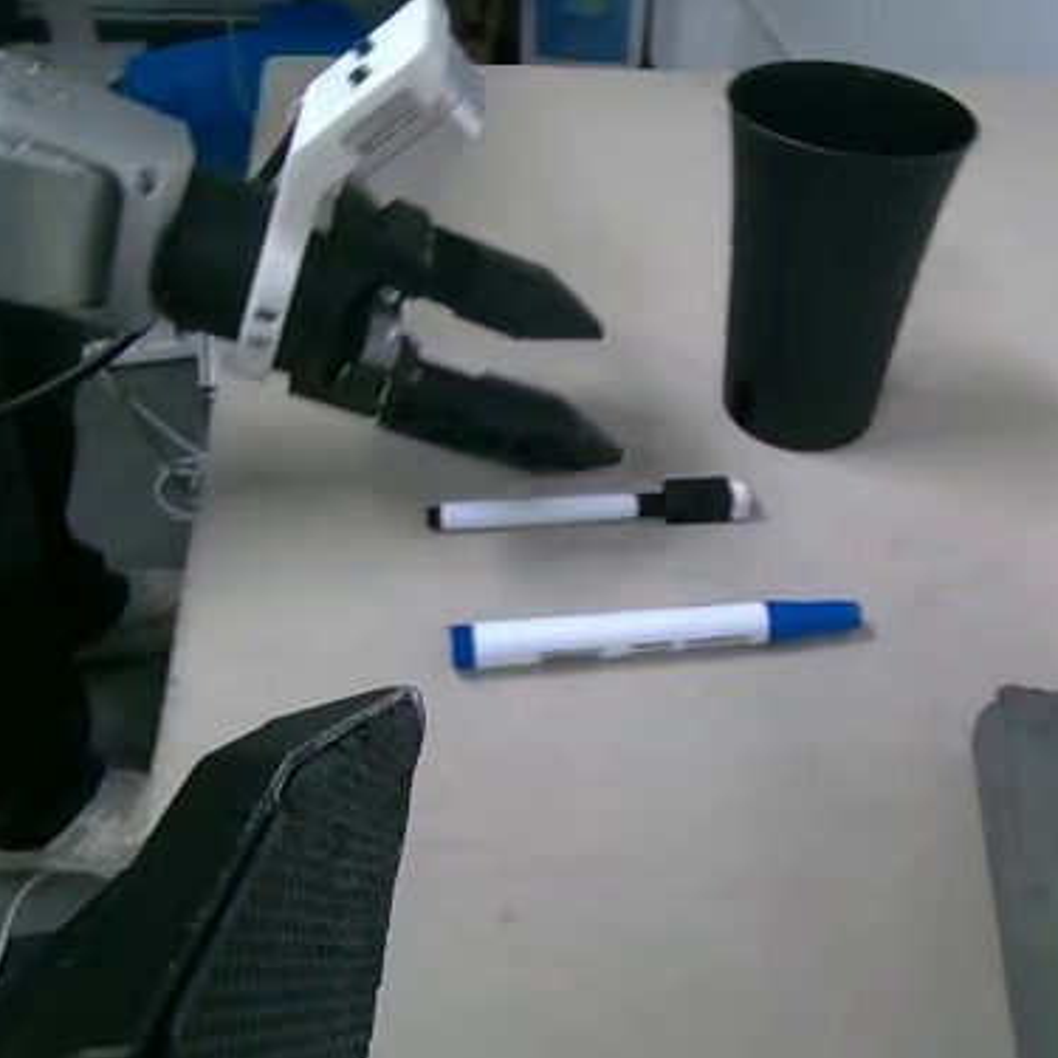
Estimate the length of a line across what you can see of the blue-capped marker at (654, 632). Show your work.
True size ≈ 12.6 cm
Edge pixels: (452, 648), (862, 617)
Size in the image = sqrt((862 - 452)^2 + (648 - 617)^2) = 411 px
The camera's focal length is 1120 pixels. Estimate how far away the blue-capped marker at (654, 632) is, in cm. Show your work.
Distance = focal length * true size / size in the image = 1120 * 12.6 / 411 = 34.3 cm
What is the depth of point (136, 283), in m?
0.327
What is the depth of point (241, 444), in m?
0.400
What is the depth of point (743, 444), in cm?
42.6
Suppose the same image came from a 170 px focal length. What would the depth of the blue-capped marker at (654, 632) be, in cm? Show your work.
Distance = focal length * true size / size in the image = 170 * 12.6 / 411 = 5.2 cm
